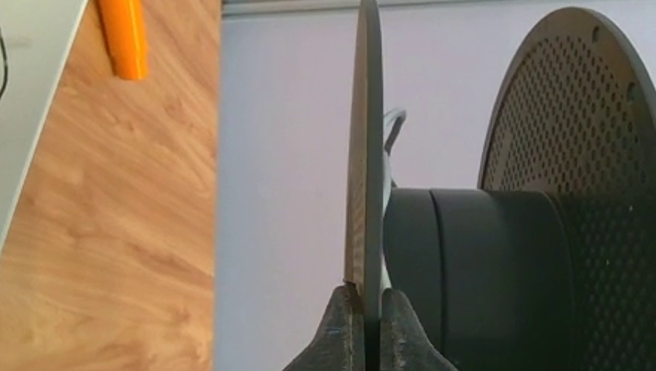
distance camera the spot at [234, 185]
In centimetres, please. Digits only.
95
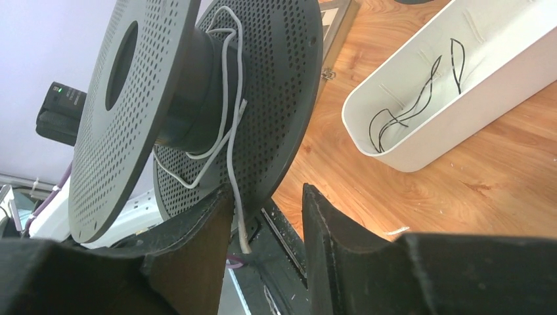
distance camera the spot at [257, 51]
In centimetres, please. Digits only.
17
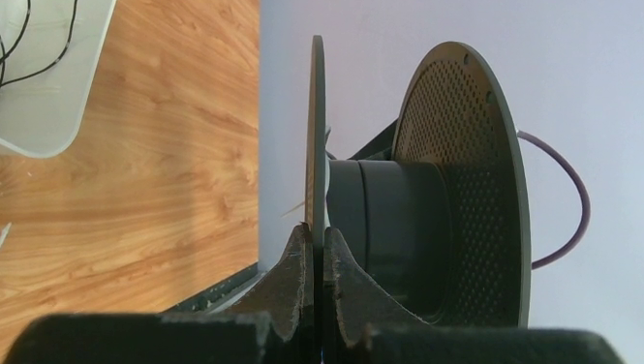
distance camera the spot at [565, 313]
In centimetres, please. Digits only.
79
